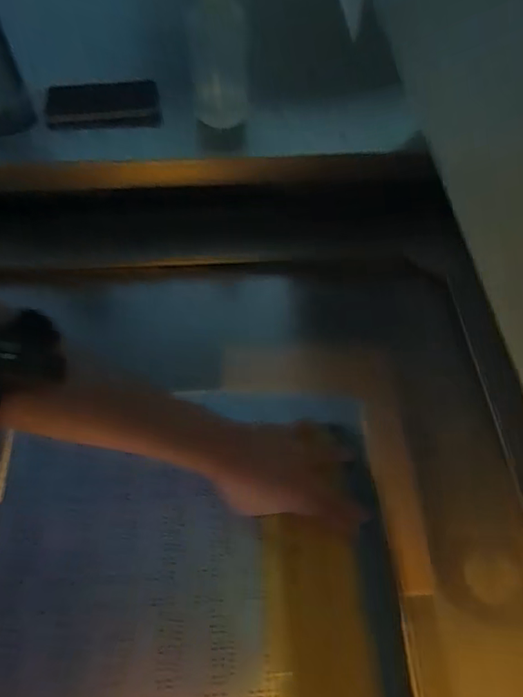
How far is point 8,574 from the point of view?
0.499 meters

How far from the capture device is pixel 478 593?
610mm

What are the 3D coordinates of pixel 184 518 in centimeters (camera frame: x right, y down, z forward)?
(-8.2, 18.1, 52.7)

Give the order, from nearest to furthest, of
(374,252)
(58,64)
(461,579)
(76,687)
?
(76,687)
(461,579)
(374,252)
(58,64)

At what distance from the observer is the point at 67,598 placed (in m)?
0.491

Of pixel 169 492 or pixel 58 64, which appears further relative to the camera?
pixel 58 64

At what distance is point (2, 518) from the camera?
1.714 ft

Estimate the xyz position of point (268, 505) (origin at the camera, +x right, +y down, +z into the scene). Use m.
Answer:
(0.006, 0.148, 0.465)

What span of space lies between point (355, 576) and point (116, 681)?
243 millimetres

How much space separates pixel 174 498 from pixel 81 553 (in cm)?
10.7

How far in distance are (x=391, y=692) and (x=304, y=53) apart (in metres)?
0.757

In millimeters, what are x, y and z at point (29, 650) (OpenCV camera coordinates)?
(-219, 286, 466)

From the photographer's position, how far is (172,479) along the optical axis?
543 millimetres

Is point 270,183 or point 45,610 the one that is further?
point 270,183

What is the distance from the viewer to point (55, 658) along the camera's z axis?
465 mm

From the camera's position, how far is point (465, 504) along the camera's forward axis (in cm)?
61.8

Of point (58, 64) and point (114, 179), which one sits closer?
point (114, 179)

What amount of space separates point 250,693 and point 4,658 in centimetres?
23.2

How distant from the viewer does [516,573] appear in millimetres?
588

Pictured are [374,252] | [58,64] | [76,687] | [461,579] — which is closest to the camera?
[76,687]

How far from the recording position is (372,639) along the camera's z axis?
462 mm

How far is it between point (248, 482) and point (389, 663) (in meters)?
0.214

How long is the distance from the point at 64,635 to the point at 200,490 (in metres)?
0.184
